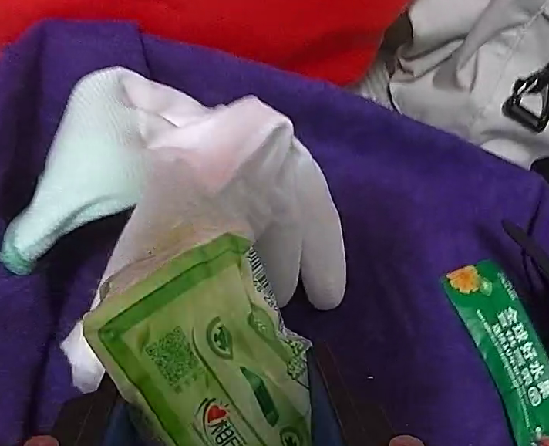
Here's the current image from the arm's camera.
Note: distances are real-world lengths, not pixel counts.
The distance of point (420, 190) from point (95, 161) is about 195 millimeters.
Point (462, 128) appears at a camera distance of 279 millimeters.
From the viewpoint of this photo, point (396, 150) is 262 millimeters away.
